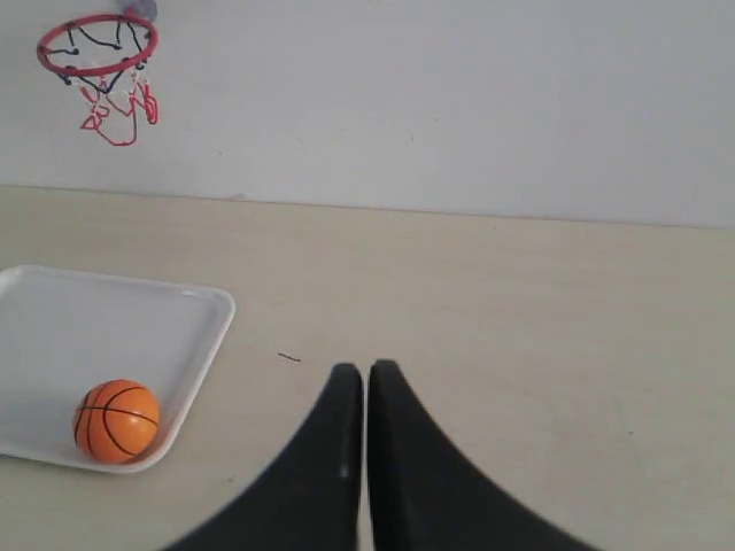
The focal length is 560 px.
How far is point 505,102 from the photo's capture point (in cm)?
58.0

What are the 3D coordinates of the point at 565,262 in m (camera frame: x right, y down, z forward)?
(0.217, 0.011, 0.617)

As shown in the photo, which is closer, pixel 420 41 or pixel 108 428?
pixel 108 428

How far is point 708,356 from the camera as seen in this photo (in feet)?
1.699

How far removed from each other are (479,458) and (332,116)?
372mm

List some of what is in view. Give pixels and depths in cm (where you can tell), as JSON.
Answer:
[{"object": "hoop", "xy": [99, 44]}, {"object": "tray", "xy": [70, 332], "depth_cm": 53.6}, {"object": "orange ball", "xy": [115, 420], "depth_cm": 40.4}]

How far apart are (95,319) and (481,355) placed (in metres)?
0.367

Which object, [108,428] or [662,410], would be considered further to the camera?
[662,410]

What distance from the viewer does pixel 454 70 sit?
0.565 metres

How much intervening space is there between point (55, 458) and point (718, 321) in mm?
592

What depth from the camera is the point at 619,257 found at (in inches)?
24.50

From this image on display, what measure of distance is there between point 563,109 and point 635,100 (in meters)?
0.068

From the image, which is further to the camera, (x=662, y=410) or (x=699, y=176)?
(x=699, y=176)

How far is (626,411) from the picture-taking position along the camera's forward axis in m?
0.473

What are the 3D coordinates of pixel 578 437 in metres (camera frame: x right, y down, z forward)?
(0.169, 0.148, 0.455)

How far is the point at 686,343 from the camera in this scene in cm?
53.0

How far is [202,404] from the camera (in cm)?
47.7

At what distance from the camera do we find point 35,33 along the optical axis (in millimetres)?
590
